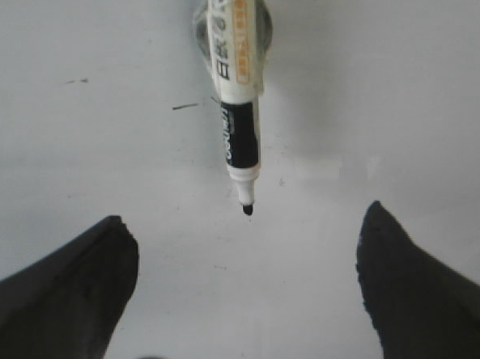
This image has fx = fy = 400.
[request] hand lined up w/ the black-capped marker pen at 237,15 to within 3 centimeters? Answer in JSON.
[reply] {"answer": false}
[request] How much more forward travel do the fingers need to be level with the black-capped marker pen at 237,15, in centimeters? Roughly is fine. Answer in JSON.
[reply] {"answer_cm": 4}
